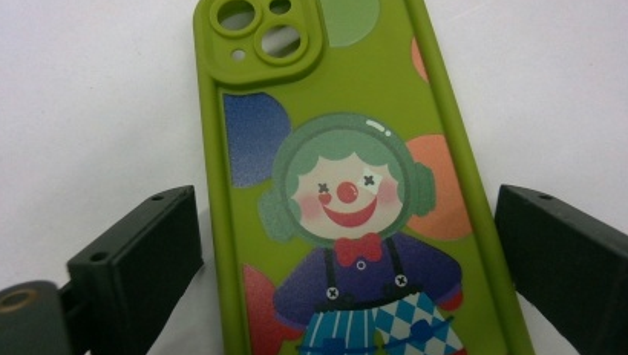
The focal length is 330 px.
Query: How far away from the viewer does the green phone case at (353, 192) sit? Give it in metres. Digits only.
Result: 0.096
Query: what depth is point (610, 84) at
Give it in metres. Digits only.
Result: 0.112
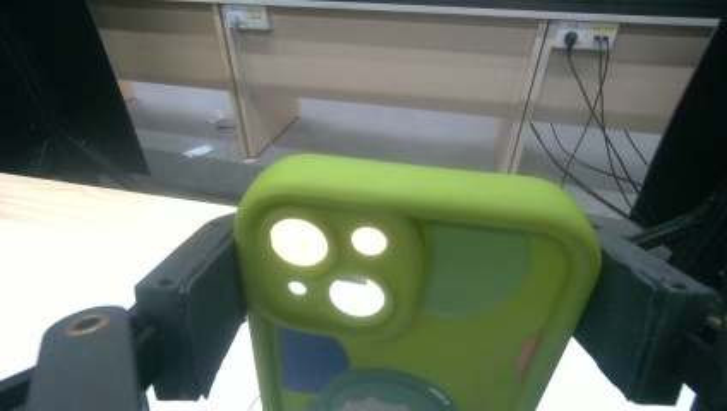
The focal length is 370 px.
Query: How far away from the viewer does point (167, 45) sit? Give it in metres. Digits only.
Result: 1.554
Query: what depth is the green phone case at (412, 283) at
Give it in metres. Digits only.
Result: 0.079
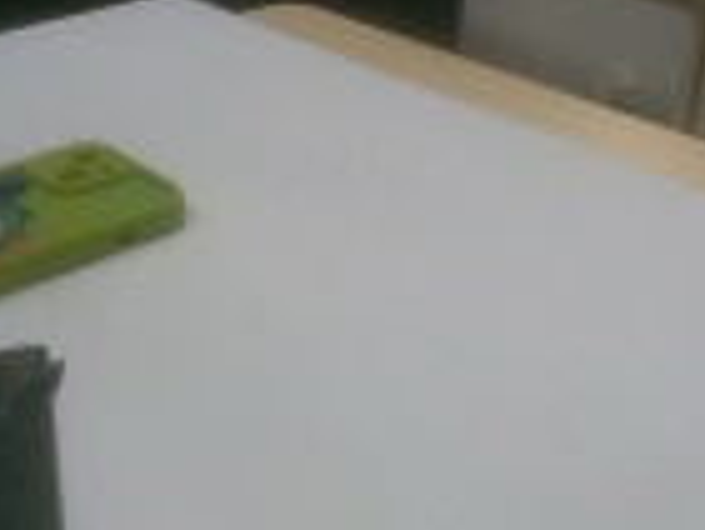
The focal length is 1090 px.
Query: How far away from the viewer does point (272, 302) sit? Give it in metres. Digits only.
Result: 0.391
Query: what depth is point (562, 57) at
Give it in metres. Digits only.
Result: 2.574
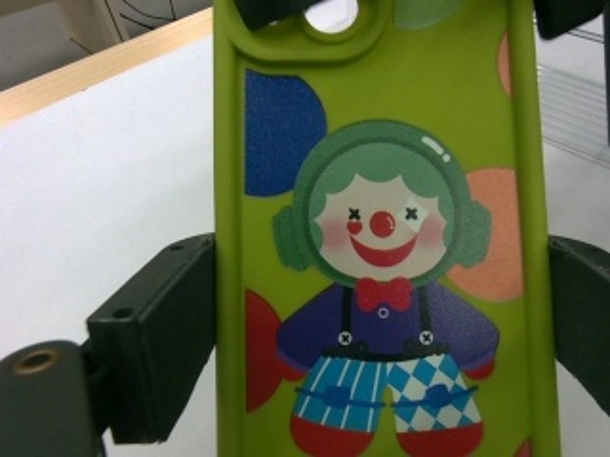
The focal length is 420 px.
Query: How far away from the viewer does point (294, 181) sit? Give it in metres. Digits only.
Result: 0.094
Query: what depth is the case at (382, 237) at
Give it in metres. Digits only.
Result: 0.091
